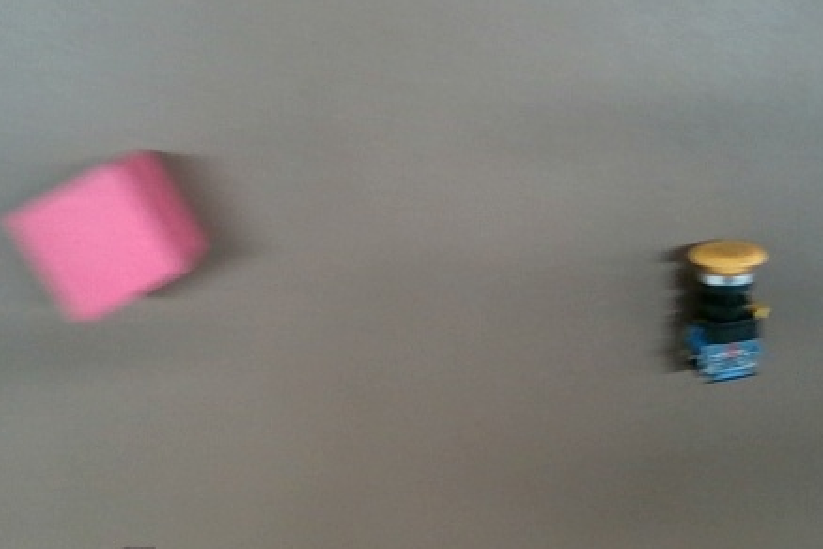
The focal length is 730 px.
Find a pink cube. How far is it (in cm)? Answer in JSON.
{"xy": [109, 235], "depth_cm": 34.6}
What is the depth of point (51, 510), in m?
0.45
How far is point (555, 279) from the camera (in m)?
0.43
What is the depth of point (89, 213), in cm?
34.2
